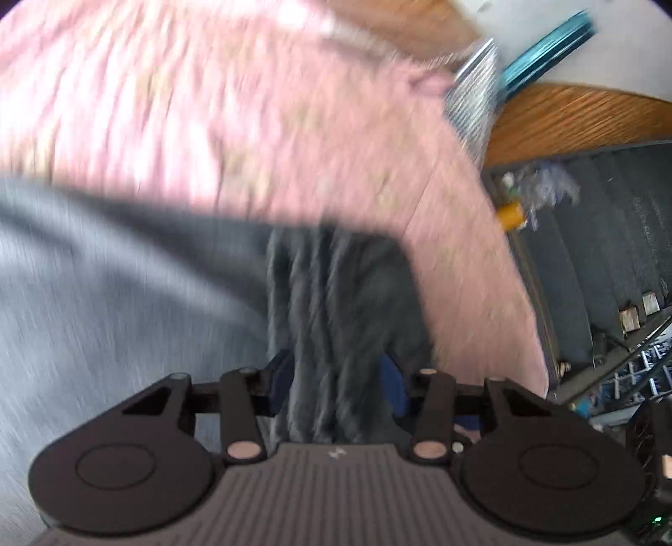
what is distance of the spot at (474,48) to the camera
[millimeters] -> 538 millimeters
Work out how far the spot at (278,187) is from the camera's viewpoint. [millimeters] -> 261 millimeters
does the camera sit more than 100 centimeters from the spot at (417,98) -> no
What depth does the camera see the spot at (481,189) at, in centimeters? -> 63.7 centimeters
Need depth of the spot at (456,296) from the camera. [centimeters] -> 39.1 centimeters
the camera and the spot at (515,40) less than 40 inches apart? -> yes
